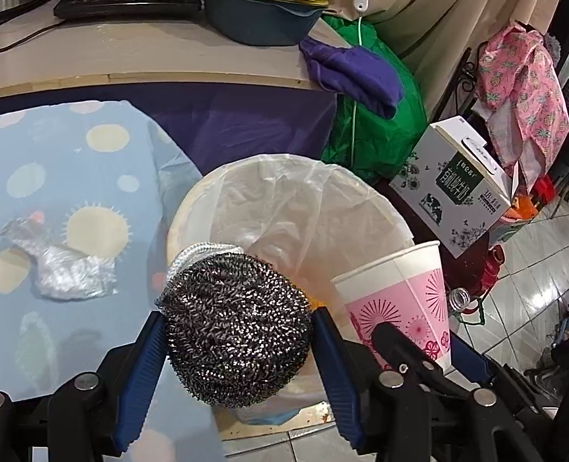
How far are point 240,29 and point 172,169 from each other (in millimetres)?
267

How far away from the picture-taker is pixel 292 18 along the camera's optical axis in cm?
47.3

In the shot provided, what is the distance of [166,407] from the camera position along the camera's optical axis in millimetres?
213

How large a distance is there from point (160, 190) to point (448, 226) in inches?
27.48

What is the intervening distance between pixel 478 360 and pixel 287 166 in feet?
0.88

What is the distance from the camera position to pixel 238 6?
443 mm

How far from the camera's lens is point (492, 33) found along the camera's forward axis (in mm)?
799

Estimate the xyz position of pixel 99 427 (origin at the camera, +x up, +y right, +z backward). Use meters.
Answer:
(-0.044, -0.039, -0.056)

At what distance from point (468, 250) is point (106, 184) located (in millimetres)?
860

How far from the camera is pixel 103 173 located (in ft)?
1.01

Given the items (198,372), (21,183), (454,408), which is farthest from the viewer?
(21,183)

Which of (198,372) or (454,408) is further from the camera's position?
(198,372)

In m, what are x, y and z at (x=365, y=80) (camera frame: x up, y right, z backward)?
(0.237, 0.136, -0.485)

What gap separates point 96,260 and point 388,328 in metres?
0.22

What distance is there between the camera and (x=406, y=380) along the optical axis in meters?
0.07

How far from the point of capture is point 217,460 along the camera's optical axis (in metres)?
0.20

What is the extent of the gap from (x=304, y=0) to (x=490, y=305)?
156.5 centimetres

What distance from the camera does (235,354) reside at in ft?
0.31

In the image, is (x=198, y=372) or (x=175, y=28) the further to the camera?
(x=175, y=28)

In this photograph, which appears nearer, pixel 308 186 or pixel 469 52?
pixel 308 186

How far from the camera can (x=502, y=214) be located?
0.65 metres

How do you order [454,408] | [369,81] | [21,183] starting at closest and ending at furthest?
[454,408] < [21,183] < [369,81]

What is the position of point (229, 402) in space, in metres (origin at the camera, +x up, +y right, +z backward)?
(-0.058, -0.017, -0.102)
